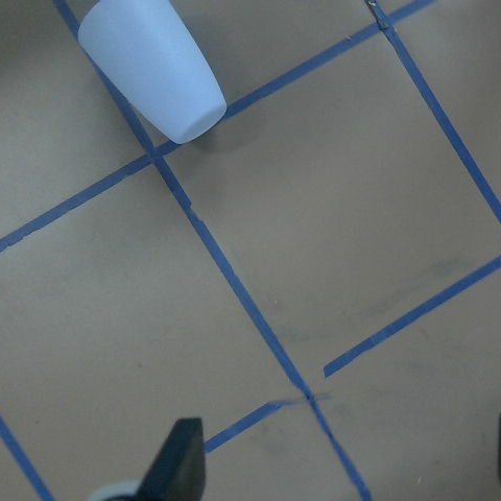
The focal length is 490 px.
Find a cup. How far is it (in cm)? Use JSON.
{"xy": [139, 41], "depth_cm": 35.7}
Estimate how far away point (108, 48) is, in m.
0.361
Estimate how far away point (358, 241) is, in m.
0.437
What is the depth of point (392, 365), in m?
0.437
